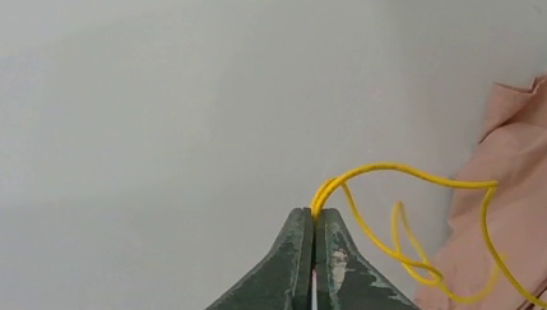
- Is the camera closer to point (x=467, y=120) than to point (x=73, y=22)? Return a boolean.
= False
- I'd like the distance from the camera to point (x=528, y=18). (in mm) Just the number.
= 864
- Please verify whether the lens is less than 500 millimetres from point (x=523, y=146). Return a boolean.
= False
